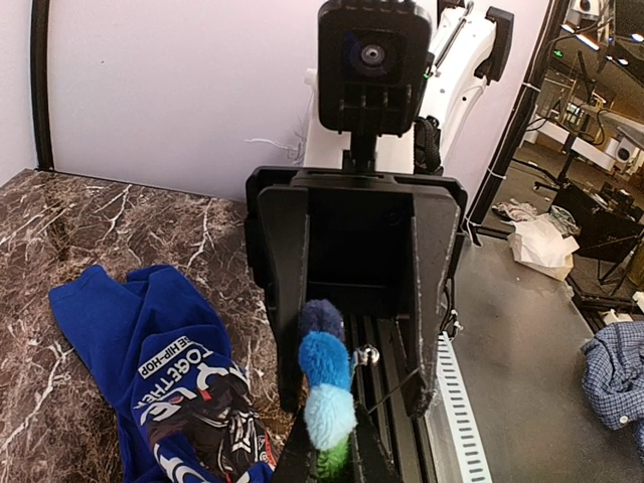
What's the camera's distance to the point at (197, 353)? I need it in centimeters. ~30 centimeters.
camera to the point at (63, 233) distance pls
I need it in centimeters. ~45 centimeters.
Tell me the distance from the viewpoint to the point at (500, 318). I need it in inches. ~20 inches.
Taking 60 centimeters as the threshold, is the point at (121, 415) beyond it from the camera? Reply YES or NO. NO.
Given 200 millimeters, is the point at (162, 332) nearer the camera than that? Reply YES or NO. NO.
